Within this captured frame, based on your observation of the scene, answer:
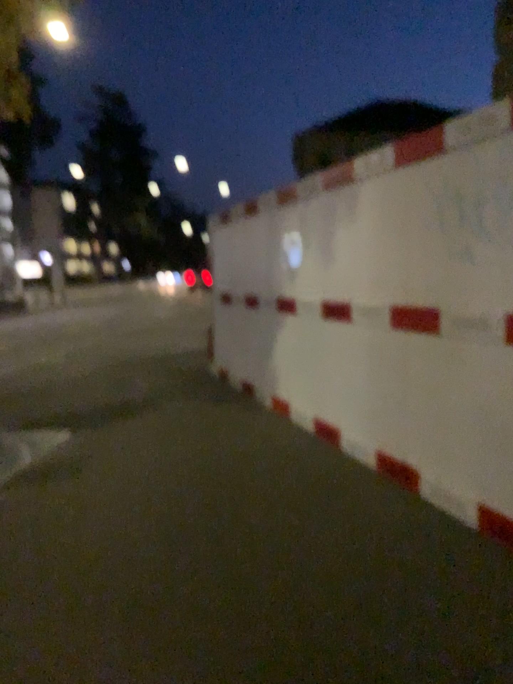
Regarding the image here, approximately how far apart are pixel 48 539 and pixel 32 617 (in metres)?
0.70

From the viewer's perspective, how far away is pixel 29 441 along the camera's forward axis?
4957 millimetres

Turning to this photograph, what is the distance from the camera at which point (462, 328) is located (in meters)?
3.08

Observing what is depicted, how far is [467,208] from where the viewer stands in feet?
9.80

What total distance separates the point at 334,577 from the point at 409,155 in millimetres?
2371

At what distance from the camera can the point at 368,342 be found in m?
3.98

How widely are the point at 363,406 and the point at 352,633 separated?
2046 millimetres

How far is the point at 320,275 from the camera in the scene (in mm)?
4668

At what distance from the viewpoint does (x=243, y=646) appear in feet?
6.87

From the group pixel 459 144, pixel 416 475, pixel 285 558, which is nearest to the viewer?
pixel 285 558

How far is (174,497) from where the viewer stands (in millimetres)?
3561

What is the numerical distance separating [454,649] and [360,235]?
105 inches

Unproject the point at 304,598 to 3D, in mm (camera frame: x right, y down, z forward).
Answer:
(204, 1094, 2412)

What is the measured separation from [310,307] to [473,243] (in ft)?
6.66

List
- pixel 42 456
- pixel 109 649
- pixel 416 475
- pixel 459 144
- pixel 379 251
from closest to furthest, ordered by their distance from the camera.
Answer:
pixel 109 649 < pixel 459 144 < pixel 416 475 < pixel 379 251 < pixel 42 456

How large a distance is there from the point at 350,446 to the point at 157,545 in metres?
1.82

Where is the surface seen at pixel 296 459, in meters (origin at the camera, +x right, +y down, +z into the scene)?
(0.30, 0.92, 4.30)

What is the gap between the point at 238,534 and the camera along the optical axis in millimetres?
3021

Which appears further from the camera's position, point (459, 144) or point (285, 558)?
point (459, 144)

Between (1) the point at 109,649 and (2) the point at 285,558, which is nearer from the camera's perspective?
(1) the point at 109,649

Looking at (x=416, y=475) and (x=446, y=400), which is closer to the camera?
(x=446, y=400)

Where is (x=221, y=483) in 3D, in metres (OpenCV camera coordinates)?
(-0.22, 0.97, 3.79)

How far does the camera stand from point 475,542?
291 centimetres
